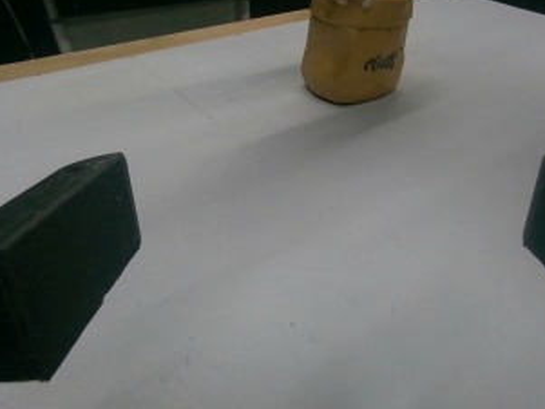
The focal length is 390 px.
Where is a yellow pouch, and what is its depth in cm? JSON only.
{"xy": [357, 42], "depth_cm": 28.3}
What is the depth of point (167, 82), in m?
0.333
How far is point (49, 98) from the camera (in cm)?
29.9
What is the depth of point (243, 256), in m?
0.187
